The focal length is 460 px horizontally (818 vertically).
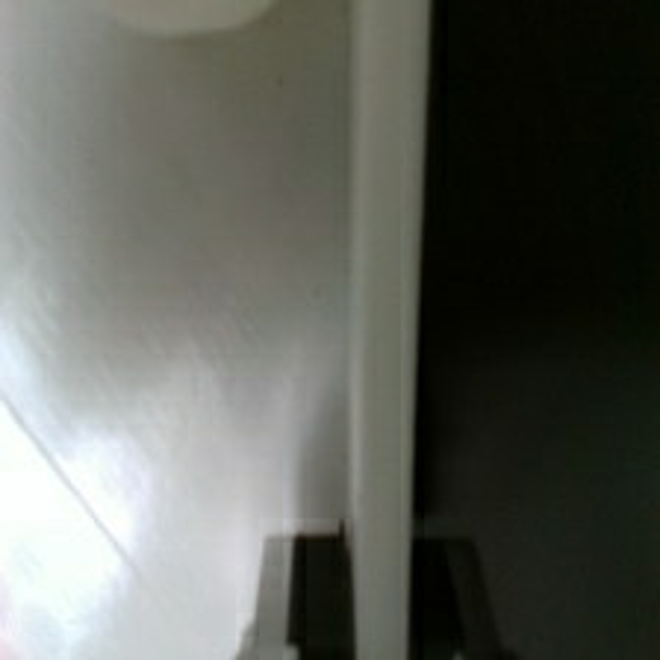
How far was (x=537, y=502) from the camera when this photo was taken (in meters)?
0.116

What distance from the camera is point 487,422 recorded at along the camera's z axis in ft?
0.367
